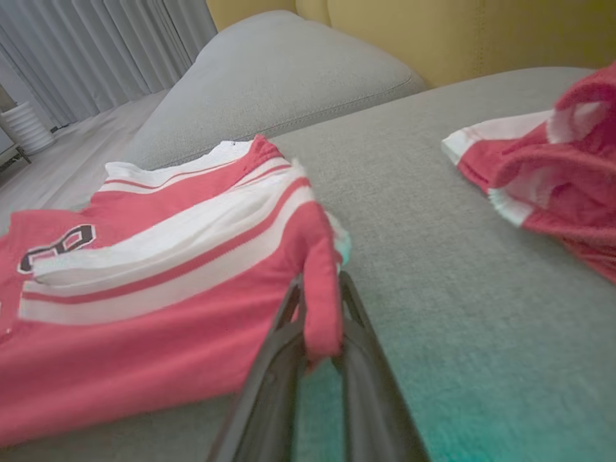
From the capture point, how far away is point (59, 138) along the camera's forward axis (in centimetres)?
296.8

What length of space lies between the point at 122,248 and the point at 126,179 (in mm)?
128

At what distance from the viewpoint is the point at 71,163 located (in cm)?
208.4

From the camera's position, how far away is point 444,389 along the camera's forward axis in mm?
99

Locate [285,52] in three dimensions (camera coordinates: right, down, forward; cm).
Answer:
(-4.9, -40.2, 75.0)

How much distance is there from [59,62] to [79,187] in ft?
7.458

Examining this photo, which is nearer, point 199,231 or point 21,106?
point 199,231

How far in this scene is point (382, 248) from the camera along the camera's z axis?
0.153 m

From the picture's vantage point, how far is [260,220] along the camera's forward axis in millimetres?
149

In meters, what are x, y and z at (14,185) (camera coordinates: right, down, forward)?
(-1.942, -0.300, 2.117)

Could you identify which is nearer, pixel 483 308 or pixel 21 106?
pixel 483 308

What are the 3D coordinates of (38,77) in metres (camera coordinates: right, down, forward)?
(-2.565, -1.457, 3.097)

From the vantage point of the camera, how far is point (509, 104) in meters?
0.251

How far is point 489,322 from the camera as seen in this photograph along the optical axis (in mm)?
113

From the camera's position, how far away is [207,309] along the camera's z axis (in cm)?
12.4

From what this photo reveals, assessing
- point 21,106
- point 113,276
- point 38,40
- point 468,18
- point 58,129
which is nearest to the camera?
point 113,276

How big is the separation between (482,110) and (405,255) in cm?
17.7

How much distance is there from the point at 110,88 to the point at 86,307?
12.731 ft

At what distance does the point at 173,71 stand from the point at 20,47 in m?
1.341

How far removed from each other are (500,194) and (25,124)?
140.07 inches

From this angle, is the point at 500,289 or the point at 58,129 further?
the point at 58,129

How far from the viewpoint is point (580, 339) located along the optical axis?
3.94 inches

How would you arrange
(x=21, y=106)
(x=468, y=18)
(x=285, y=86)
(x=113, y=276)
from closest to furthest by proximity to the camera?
(x=113, y=276) < (x=468, y=18) < (x=285, y=86) < (x=21, y=106)
